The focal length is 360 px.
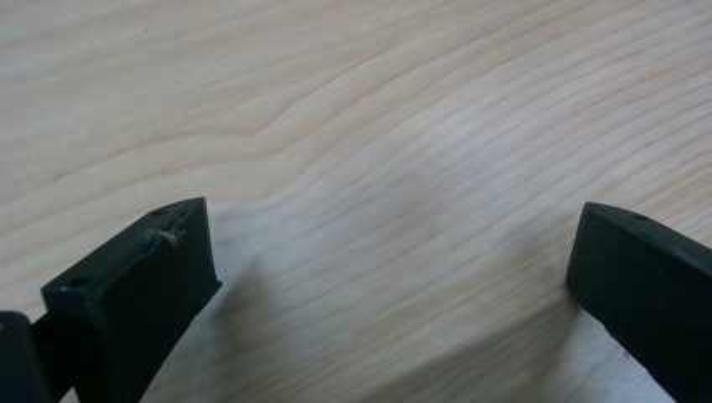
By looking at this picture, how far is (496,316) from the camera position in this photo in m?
0.093

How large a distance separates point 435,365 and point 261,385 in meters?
0.043

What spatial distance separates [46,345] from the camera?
0.053 m

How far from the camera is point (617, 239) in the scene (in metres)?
0.072

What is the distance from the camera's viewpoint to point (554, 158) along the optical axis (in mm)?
112

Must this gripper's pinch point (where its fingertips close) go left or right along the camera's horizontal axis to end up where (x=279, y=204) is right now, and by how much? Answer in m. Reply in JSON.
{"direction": "left", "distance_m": 0.033}

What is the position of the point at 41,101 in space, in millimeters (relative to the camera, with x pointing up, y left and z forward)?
(37, 116, 133)

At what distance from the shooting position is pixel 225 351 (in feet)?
0.304

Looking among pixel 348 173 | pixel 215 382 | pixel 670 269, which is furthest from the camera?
pixel 348 173

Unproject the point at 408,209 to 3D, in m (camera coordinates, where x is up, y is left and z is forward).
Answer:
(-0.002, -0.016, 0.108)

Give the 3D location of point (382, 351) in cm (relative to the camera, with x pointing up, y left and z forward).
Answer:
(-3.8, -0.7, 9.1)

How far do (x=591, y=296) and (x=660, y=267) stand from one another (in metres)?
0.018

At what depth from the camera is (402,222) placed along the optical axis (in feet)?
0.348

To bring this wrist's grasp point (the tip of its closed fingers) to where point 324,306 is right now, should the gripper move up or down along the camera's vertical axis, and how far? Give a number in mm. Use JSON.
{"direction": "down", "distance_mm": 21}

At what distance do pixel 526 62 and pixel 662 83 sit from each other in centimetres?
4.4

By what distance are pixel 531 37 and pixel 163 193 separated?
0.461ft

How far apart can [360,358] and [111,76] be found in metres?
0.136

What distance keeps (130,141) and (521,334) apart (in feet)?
0.440

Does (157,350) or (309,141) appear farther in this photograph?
(309,141)

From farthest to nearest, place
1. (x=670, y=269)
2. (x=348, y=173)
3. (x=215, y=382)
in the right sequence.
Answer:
(x=348, y=173) → (x=215, y=382) → (x=670, y=269)

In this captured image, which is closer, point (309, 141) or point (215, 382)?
point (215, 382)

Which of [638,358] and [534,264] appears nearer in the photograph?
[638,358]

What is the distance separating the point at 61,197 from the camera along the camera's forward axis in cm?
11.5

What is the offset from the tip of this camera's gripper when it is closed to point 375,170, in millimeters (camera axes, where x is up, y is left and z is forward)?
(16, 4, 1)

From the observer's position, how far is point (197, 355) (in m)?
0.093

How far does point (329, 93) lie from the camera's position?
12.8 centimetres

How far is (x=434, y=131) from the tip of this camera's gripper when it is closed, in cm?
3.4
